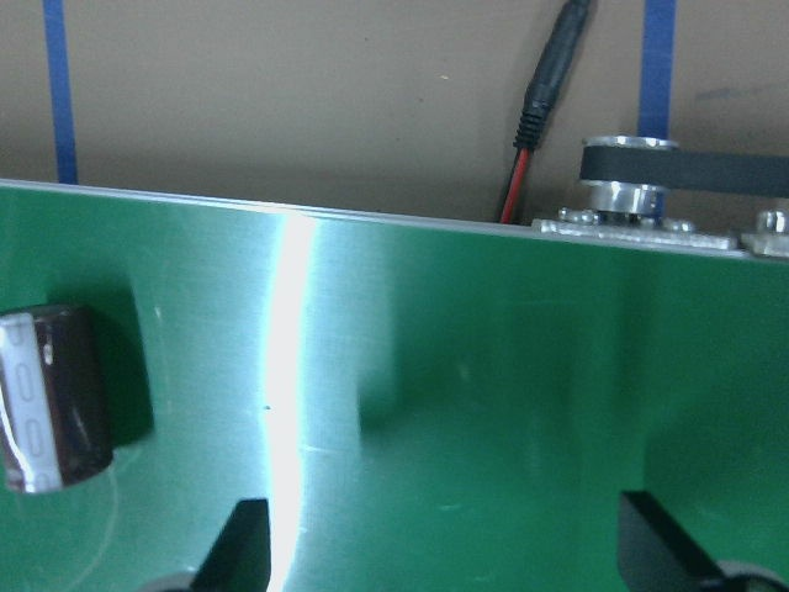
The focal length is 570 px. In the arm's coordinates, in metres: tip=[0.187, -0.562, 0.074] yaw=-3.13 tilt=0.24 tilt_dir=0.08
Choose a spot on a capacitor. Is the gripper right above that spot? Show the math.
Capacitor: pixel (49, 395)
Where the gripper would land: (445, 492)
Offset right in the image ≈ -0.119 m
Offset up in the image ≈ 0.029 m
Image right, in the arm's axes = (cos(yaw), sin(yaw)) = (cos(-3.13), sin(-3.13)) = (-1.000, -0.012)
Image up, in the arm's axes = (-sin(yaw), cos(yaw)) = (0.012, -1.000)
Move = offset right × image right + offset up × image up = -0.119 × (-1.000, -0.012) + 0.029 × (0.012, -1.000) = (0.119, -0.028) m
Goal = tip + move = (0.187, -0.562) + (0.119, -0.028) = (0.306, -0.590) m
Length of the move = √(0.119² + (-0.028)²) = 0.122 m
Lined up (within 0.02 m)? 0.122 ≥ 0.02, so no
